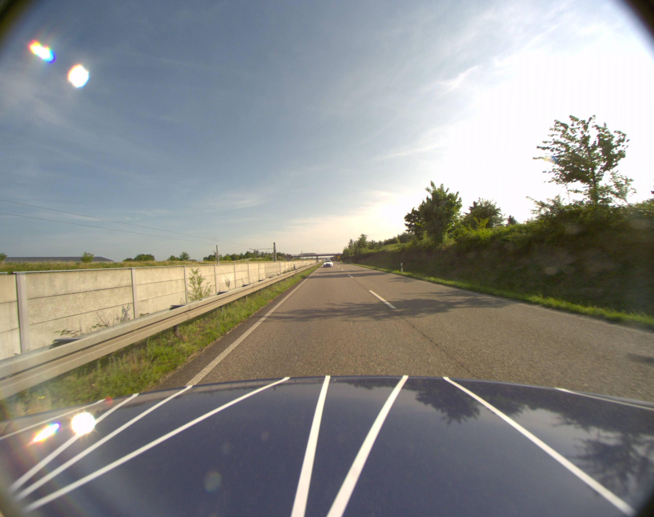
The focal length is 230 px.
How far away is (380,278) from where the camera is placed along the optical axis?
17778 mm

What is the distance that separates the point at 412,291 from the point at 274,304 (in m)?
6.27

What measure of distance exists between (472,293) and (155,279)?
18.6m

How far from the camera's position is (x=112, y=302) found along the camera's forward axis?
12418 millimetres

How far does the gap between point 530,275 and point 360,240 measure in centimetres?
6710

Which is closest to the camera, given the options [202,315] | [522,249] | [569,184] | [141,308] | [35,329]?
[202,315]

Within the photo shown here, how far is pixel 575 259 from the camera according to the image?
9.80 metres

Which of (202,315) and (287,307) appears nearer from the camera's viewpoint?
(202,315)

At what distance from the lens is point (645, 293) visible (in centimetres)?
671

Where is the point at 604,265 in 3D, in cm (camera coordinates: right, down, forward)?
(1023, 18, 849)

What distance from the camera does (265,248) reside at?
50.6 meters

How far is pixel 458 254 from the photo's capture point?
1945 centimetres

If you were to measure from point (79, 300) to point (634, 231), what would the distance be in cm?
2326

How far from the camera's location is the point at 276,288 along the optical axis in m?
12.4

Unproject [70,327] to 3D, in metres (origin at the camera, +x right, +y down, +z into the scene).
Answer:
(-11.62, 2.96, 10.35)

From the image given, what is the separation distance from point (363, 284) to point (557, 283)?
871cm

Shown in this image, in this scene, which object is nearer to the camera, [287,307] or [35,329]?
[287,307]

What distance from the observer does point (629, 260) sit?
7.95m

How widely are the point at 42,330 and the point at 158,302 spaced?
6.29 m

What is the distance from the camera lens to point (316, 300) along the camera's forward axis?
9428 millimetres

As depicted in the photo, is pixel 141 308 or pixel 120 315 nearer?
pixel 120 315

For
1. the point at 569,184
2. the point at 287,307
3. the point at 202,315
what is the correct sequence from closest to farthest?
the point at 202,315, the point at 287,307, the point at 569,184

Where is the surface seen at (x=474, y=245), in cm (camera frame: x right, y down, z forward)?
(1098, -115, 1722)
